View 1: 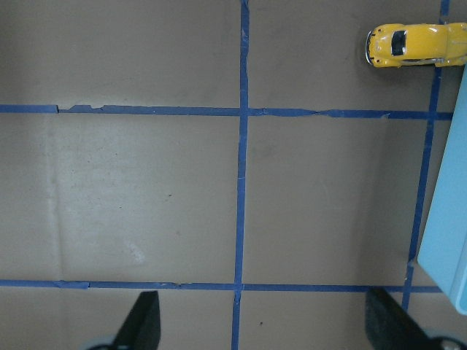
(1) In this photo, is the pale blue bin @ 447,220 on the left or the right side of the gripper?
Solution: Right
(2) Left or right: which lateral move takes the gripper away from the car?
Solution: Left
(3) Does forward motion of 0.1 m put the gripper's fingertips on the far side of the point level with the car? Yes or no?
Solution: No
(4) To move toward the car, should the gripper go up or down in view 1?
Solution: Up
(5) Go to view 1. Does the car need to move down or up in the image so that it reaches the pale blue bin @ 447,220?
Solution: Down
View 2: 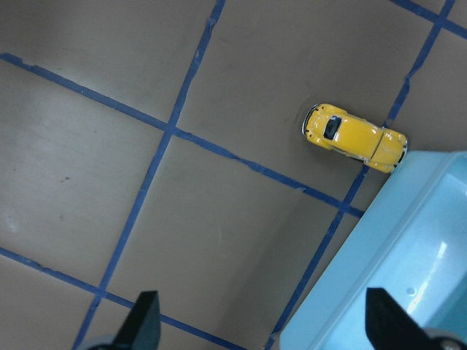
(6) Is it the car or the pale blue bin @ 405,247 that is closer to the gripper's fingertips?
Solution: The car
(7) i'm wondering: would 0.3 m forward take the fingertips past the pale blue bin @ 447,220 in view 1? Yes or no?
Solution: Yes
